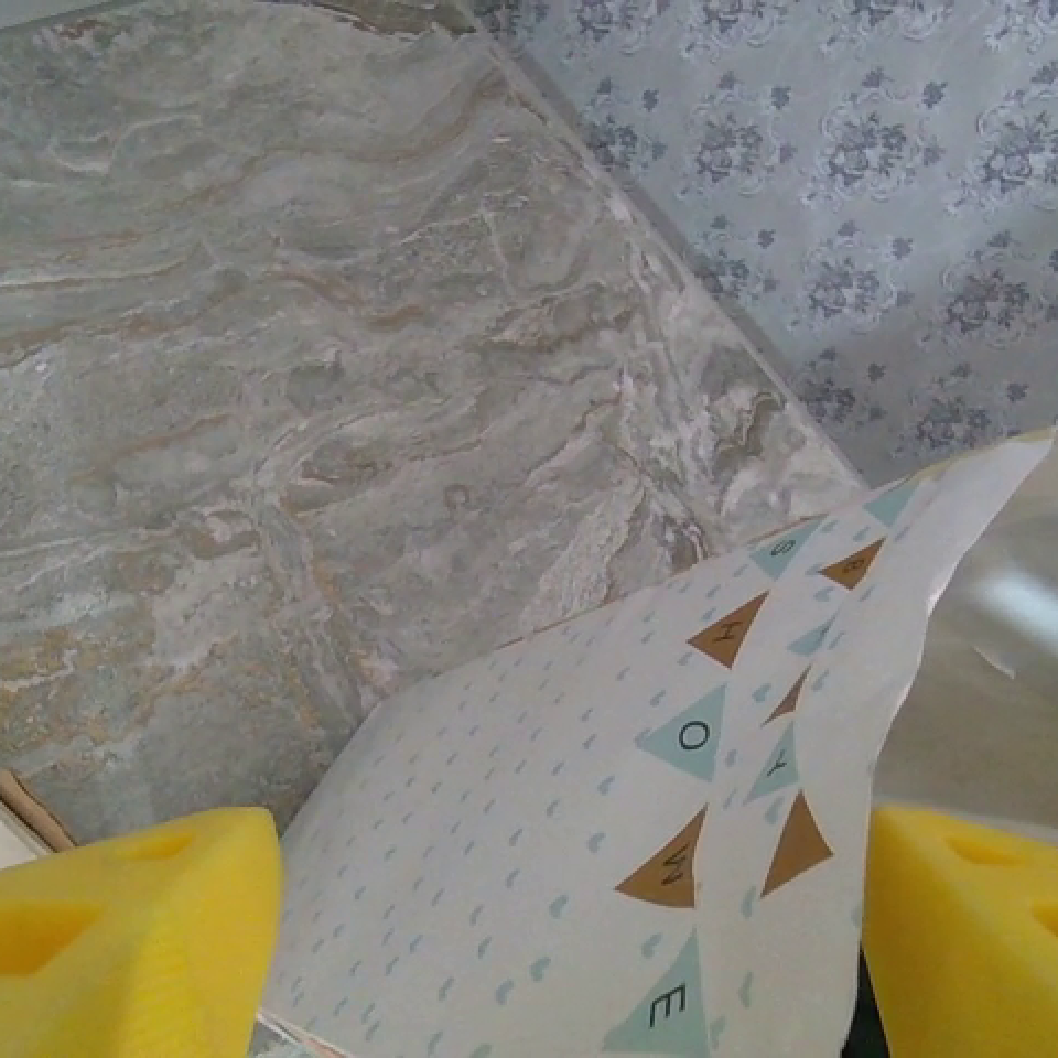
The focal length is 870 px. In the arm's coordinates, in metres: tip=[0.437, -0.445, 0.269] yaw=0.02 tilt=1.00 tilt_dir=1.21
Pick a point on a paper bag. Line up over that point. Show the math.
Paper bag: pixel (585, 847)
Spot straight below the gripper: (199, 914)
Offset right in the picture ≈ 0.023 m
Offset up in the picture ≈ 0.005 m
Picture right, in the arm's axes = (cos(yaw), sin(yaw)) = (cos(0.02), sin(0.02)) = (1.000, 0.020)
Picture up, in the arm's axes = (-sin(yaw), cos(yaw)) = (-0.020, 1.000)
Move = offset right × picture right + offset up × picture up = 0.023 × (1.000, 0.020) + 0.005 × (-0.020, 1.000) = (0.023, 0.005) m
Goal = tip + move = (0.437, -0.445) + (0.023, 0.005) = (0.460, -0.440) m
Length of the move = √(0.023² + 0.005²) = 0.024 m
Lined up to begin with (within 0.02 m)? 0.024 ≥ 0.02, so no
